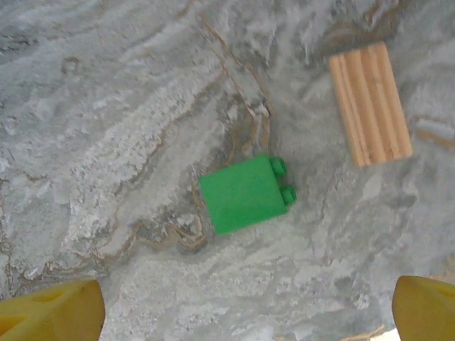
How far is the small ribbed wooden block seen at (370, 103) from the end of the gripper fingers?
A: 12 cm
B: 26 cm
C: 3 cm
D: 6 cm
A
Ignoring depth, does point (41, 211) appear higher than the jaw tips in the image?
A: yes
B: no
A
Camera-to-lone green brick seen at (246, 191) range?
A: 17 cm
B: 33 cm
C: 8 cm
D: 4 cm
A
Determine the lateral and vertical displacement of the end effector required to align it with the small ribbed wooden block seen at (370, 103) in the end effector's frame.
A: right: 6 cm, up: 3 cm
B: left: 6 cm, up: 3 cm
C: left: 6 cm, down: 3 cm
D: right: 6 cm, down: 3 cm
A
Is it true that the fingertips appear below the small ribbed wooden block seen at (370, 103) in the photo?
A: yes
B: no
A
